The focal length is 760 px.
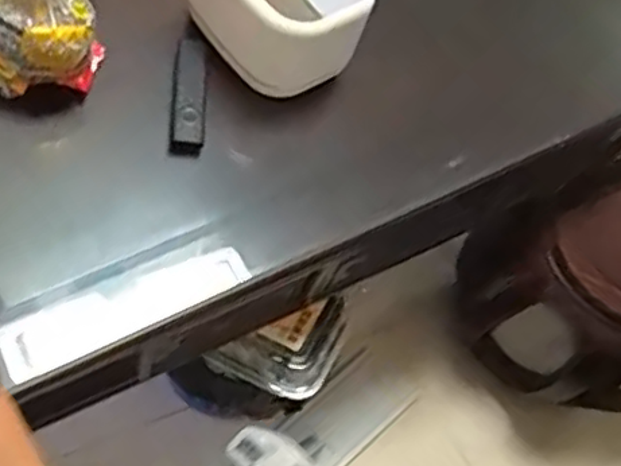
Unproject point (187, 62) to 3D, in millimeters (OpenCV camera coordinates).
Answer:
(-156, -209, 963)

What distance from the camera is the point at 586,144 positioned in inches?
53.85

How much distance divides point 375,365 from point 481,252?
0.278 metres

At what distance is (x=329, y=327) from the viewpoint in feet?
3.599

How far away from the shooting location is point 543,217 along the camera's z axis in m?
1.306

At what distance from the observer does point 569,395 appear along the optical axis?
132.6cm

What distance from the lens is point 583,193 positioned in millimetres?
1399

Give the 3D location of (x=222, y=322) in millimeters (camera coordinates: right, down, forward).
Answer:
(-105, 107, 898)

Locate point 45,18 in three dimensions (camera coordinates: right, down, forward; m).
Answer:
(-0.294, -0.238, 0.831)

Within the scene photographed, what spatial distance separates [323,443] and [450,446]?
272mm

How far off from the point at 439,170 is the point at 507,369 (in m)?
0.564

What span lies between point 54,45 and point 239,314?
0.372 m

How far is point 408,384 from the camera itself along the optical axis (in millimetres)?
1455

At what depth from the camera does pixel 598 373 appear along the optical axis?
130.4 centimetres

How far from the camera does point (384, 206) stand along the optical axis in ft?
3.222

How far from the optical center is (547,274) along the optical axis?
1.257m
